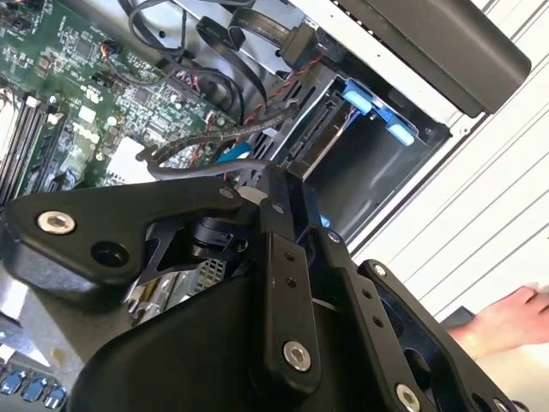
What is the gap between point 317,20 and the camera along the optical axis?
151mm

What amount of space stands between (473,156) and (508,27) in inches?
4.74

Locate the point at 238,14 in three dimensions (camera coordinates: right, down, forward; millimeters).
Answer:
(-13, -72, 127)

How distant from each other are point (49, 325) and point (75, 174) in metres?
0.33

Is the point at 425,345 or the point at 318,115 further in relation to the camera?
the point at 318,115

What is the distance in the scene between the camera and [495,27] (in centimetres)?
15.8

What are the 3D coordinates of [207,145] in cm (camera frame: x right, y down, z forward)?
(-6.3, -5.6, 32.5)

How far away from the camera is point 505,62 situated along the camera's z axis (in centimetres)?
15.9

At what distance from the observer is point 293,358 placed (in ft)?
0.21

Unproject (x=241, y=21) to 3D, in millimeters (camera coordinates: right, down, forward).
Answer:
(-12, -68, 126)

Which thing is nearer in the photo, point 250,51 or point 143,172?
point 250,51

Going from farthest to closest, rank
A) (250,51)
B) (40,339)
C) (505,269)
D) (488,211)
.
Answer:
(505,269)
(488,211)
(250,51)
(40,339)

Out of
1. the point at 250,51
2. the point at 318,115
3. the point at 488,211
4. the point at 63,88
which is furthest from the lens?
the point at 488,211

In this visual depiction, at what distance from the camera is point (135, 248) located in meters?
0.07

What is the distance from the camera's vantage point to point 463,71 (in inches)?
6.27

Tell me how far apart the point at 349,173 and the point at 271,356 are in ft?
0.71

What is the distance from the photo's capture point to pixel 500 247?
0.41m

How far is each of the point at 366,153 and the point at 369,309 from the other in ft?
0.62

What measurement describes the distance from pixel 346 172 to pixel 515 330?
0.53 meters

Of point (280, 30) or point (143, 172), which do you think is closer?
point (280, 30)

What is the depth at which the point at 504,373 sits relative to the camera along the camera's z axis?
801mm

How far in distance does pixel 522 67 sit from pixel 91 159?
352mm

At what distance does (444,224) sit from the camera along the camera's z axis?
393 mm
